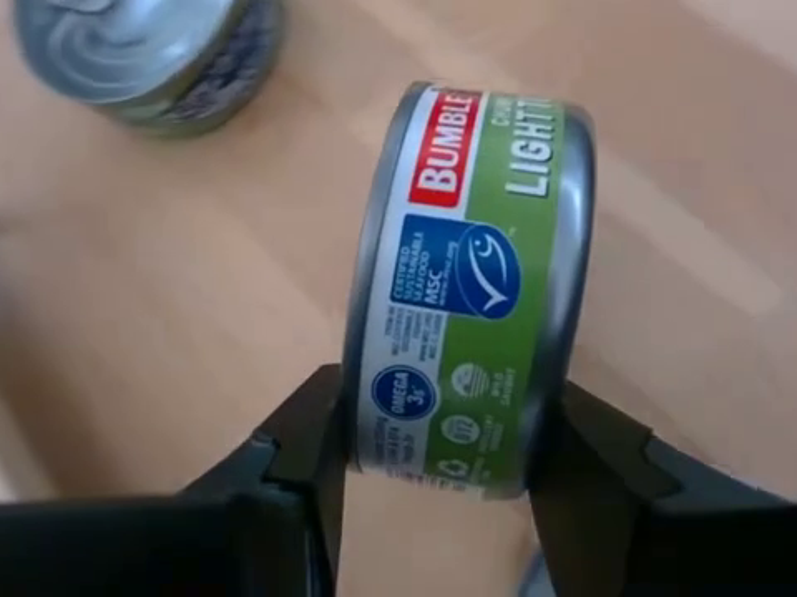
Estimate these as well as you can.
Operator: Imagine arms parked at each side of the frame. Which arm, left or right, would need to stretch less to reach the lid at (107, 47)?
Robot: Left
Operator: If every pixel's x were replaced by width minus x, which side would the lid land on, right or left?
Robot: Right
